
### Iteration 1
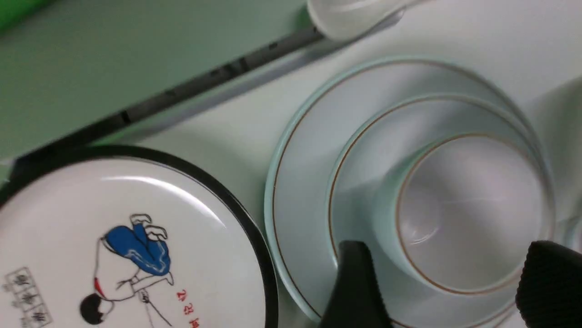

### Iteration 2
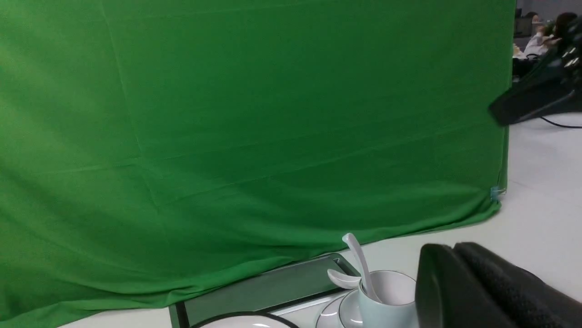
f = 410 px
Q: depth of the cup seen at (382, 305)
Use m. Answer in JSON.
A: {"result_m": 0.458}
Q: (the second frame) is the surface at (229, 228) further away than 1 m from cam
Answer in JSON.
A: {"result": false}
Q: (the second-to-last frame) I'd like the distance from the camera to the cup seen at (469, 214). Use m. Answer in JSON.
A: {"result_m": 0.237}
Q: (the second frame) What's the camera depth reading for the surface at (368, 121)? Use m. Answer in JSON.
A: {"result_m": 0.707}
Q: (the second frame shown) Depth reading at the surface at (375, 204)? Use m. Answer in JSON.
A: {"result_m": 0.758}
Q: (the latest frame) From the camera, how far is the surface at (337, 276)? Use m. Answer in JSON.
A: {"result_m": 0.625}
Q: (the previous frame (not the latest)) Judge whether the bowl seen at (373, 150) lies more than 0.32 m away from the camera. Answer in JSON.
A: {"result": false}
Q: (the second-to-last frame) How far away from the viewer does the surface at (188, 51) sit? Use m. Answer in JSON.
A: {"result_m": 0.265}
